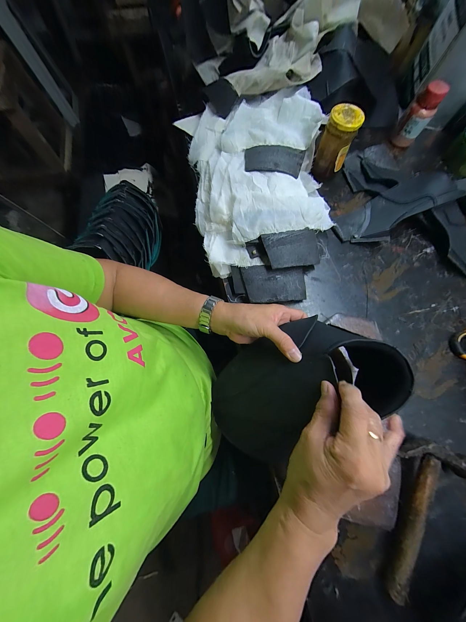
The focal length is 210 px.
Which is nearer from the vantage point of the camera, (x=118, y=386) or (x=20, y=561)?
(x=20, y=561)

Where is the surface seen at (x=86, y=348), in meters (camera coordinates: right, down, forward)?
(-0.133, 0.034, 0.190)

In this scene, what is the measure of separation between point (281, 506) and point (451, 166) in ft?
2.318

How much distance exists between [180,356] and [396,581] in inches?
14.94

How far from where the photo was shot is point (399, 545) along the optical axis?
0.261 metres

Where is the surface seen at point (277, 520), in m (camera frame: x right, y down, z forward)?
(0.043, 0.199, 0.199)

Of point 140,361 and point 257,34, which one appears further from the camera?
point 257,34

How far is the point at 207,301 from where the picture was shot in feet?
1.012

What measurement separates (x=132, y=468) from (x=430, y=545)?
0.397 m

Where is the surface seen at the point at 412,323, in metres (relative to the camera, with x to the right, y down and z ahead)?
(0.314, 0.021, 0.366)

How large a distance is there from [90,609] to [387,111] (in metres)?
0.893

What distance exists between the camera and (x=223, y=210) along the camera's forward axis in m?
0.371

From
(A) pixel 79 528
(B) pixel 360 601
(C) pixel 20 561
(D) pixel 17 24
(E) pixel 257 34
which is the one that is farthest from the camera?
(D) pixel 17 24

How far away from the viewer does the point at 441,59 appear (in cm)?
40.6

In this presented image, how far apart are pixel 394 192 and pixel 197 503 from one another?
67.7cm

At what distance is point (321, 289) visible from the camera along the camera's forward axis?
38.1 centimetres

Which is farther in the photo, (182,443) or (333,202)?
(333,202)

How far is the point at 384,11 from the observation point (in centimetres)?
41.3

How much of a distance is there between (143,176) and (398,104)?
2.470ft

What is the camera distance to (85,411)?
16.9 centimetres

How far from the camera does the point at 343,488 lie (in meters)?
0.171

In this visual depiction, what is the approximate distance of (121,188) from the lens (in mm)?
593

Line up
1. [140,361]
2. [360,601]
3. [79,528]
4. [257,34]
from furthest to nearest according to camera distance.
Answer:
[257,34], [360,601], [140,361], [79,528]
